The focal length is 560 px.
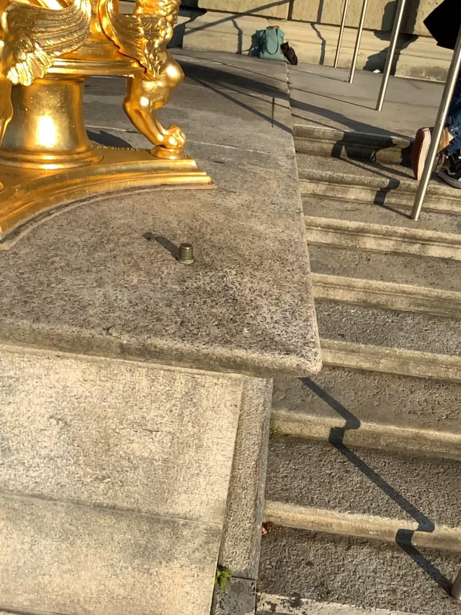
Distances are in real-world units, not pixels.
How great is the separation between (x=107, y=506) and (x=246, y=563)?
0.58m

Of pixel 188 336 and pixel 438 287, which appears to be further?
pixel 438 287

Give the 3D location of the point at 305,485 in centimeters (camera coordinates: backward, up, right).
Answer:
(-184, -59, 25)

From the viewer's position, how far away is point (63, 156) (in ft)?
4.65

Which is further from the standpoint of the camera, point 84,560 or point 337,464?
point 337,464

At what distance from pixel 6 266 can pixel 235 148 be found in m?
1.28

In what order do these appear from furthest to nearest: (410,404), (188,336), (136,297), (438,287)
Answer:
(438,287) → (410,404) → (136,297) → (188,336)

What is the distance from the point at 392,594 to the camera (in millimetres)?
1659

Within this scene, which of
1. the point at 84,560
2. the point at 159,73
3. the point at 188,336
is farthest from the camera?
the point at 159,73

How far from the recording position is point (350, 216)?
2708mm

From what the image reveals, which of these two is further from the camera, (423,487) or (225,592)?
(423,487)

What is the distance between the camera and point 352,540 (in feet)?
6.01

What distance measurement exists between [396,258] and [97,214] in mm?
1641

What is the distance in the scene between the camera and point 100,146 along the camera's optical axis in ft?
5.25

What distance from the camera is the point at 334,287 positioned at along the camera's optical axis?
2.40m

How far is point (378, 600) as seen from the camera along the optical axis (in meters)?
1.64

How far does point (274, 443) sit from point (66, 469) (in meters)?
0.98

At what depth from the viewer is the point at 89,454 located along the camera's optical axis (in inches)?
46.8

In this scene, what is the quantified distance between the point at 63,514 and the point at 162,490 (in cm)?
25

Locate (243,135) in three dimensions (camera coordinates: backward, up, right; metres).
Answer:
(-2.36, 0.73, 0.05)

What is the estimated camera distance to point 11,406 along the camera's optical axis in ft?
3.78

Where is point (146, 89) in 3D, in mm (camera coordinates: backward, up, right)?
(-1449, 568, -217)

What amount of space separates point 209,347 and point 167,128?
1.03 meters
